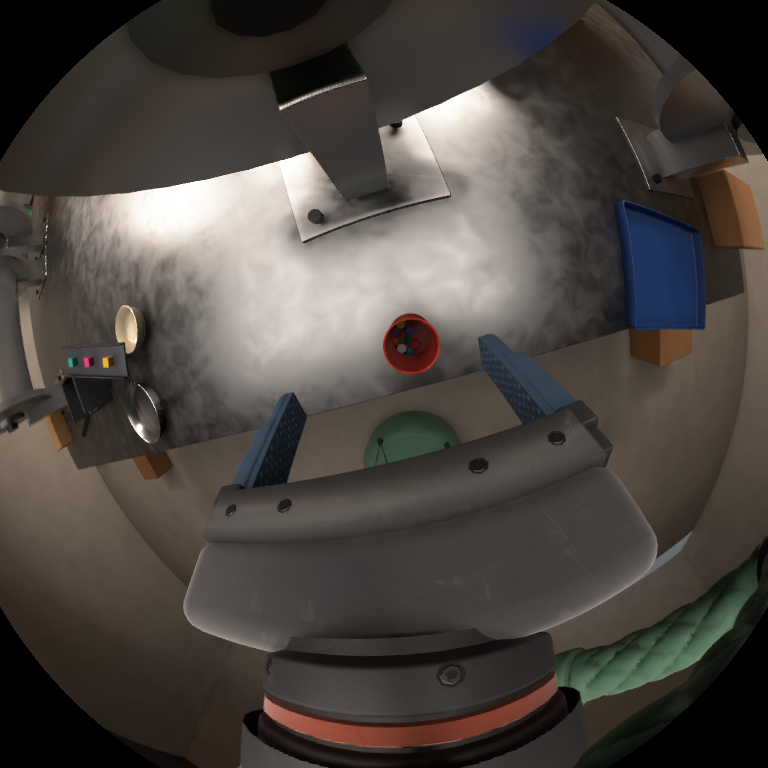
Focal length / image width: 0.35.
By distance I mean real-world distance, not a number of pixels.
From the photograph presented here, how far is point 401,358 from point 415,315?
68mm

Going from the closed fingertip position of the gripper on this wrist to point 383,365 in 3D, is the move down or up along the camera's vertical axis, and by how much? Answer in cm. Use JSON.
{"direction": "up", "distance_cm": 2.9}

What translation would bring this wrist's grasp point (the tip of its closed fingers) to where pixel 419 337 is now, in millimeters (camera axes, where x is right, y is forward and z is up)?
(56, 272, 72)

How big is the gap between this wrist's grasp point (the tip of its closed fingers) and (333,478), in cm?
9.1

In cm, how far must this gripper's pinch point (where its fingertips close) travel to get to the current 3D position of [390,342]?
26.3

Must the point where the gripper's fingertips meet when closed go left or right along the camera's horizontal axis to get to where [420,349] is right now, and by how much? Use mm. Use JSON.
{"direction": "right", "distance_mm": 58}

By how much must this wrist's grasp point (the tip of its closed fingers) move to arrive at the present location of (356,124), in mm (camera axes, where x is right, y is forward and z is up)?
(-28, 19, 249)

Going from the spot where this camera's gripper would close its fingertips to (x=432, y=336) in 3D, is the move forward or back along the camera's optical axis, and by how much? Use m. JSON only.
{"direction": "forward", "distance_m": 0.238}

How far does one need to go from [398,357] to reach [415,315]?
0.066 m

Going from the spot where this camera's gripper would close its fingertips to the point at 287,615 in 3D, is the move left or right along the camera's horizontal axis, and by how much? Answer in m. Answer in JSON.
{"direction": "left", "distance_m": 0.020}

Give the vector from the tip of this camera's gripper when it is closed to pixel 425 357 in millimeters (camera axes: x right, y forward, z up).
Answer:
(57, 224, 35)

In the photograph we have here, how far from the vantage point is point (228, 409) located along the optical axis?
512mm

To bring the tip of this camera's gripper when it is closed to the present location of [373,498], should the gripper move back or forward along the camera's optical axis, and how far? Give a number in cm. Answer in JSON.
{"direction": "back", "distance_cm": 9.5}

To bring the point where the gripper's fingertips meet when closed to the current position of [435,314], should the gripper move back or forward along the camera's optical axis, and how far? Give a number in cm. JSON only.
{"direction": "forward", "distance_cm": 26.7}

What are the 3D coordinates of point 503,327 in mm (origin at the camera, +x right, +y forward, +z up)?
(202, 415, 95)

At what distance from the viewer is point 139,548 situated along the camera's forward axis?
2360 millimetres

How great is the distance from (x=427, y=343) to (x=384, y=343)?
12.8 centimetres

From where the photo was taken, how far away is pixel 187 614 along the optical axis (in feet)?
0.116

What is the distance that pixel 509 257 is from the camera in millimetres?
377

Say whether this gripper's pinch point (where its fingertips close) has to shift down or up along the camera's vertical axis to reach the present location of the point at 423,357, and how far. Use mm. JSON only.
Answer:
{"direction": "up", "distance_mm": 36}
